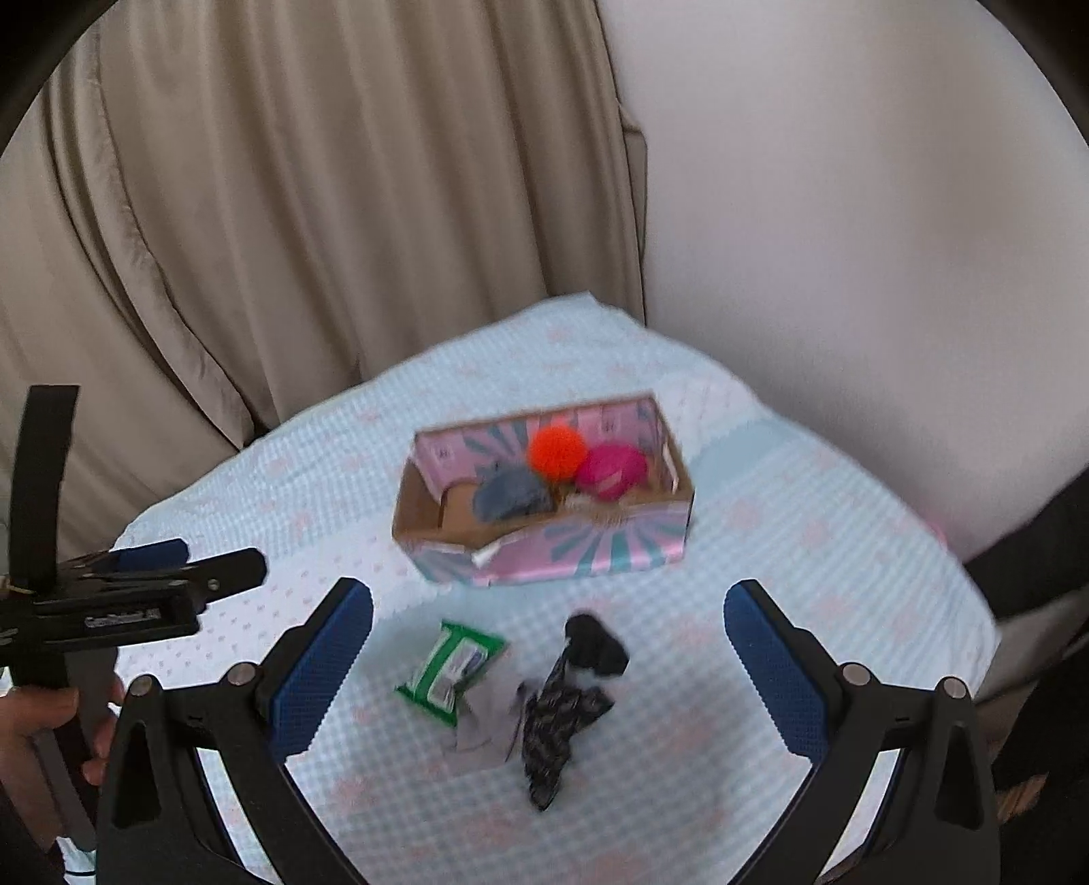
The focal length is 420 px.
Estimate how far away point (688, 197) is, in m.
0.688
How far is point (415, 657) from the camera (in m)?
0.417
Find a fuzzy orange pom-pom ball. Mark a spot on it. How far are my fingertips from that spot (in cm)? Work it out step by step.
Where the fingertips would meet: at (546, 581), depth ~ 12.9 cm
Fuzzy orange pom-pom ball: at (557, 448), depth ~ 49.5 cm
Forward = object depth - fingertip depth = 49.5 - 12.9 = 36.6 cm
Right of the fingertips ~ 1.6 cm
Down from the fingertips ~ -5.7 cm
Total distance = sqrt(forward**2 + right**2 + down**2) = sqrt(36.6**2 + 1.6**2 + (-5.7)**2) = 37.1 cm
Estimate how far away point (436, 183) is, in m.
0.688
